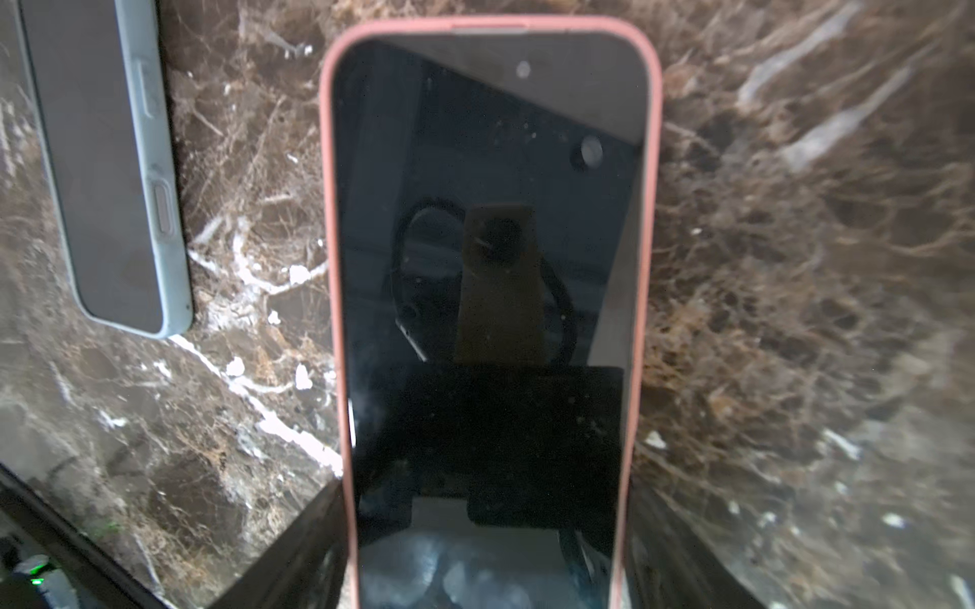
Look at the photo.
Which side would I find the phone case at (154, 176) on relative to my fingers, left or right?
The side of the gripper that the phone case at (154, 176) is on is the left.
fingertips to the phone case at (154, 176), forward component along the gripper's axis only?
In the pointing direction, the distance still to close between the jaws and the phone case at (154, 176) is 3.0 inches.
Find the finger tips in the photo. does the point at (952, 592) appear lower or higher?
The point at (952, 592) is lower in the photo.
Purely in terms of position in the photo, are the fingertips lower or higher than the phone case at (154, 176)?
In the photo, the fingertips appear lower than the phone case at (154, 176).
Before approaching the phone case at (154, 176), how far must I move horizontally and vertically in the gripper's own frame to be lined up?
Aligning the claw with the phone case at (154, 176) in the tool frame takes 5.2 inches left and 2.7 inches up.
